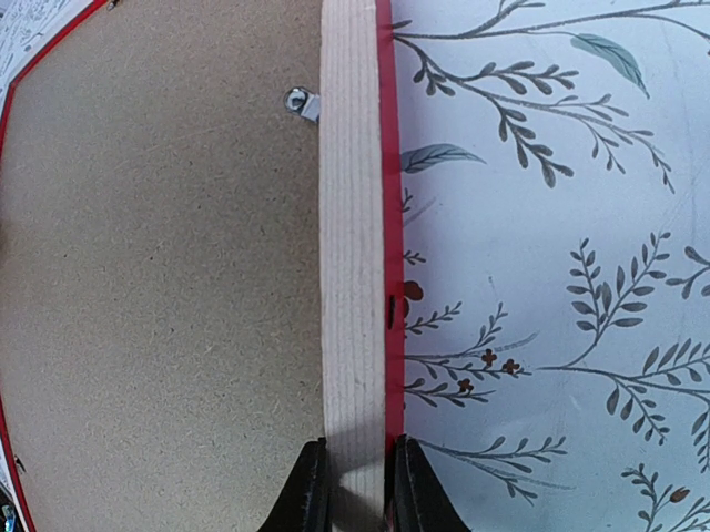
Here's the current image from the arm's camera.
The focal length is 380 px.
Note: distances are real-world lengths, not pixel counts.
How far off is the point at (330, 77) from the point at (366, 451)? Roughly is fine. Write numbers in words.
=> ninety-five millimetres
How far is the point at (366, 451) from me, looking through this camera? Roughly is fine. Write numbers in words.
=> eighty-six millimetres
Tell me the distance between the camera and the point at (609, 304). Roughly is fine. Write numbers in words.
=> eighty-three millimetres
In the actual world, the point at (609, 304) is how far from the point at (297, 277)? Roughly is fine. Write numbers in words.
=> eighty-seven millimetres
What's the camera depth reading for the point at (330, 77)? Roughly is fine. Write numbers in words.
=> eighty-nine millimetres
If I'm looking through this camera, how far away is the point at (527, 143)? Roughly is fine. Write numbers in words.
=> ninety-one millimetres
Seen from the camera, which is farther off, the point at (297, 277) or the point at (375, 339)?
=> the point at (297, 277)
Calculate the distance from the point at (527, 143) to the point at (357, 60). Roughly is fine. Write numbers in words.
=> fifty millimetres
